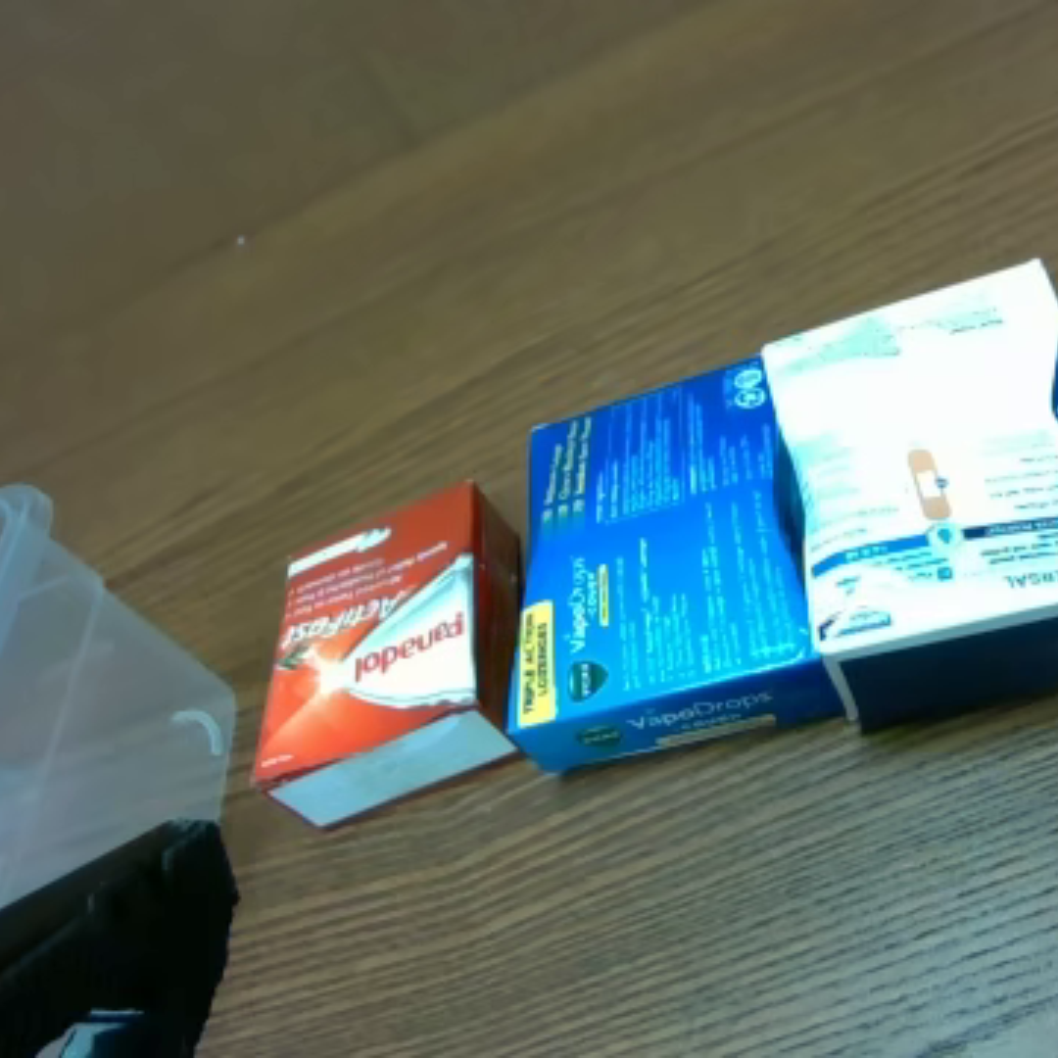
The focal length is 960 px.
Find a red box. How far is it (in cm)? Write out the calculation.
Pixel: (395, 648)
Edge pixels: (381, 803), (393, 515)
Span in the image = √((393 - 381)² + (803 - 515)²) = 288 px
Physical span ≈ 8.5 cm
Distance = focal length × physical span / span in the image = 960 × 8.5 / 288 = 28.3 cm
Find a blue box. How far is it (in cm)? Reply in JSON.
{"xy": [668, 659], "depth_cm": 22.5}
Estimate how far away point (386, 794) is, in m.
0.264
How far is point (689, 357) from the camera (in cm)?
35.2
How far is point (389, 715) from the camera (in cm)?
24.7
